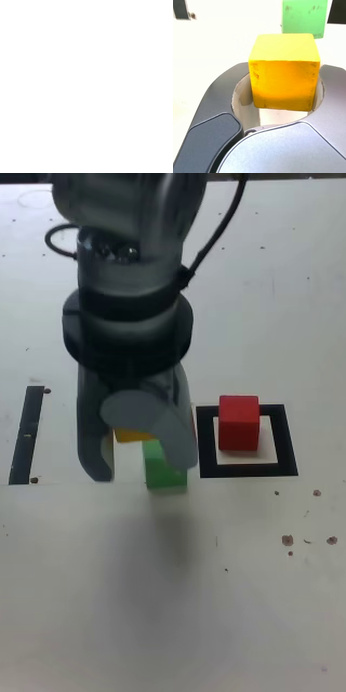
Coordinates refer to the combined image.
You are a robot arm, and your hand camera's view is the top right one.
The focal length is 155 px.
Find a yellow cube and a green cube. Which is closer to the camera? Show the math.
Yellow cube: at (285, 85), depth ≈ 9.0 cm
Green cube: at (304, 16), depth ≈ 14.4 cm
Depths: 9.0 < 14.4
Closer to the camera: yellow cube
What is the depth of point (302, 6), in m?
0.140
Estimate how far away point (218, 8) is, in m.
0.185
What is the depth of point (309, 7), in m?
0.140
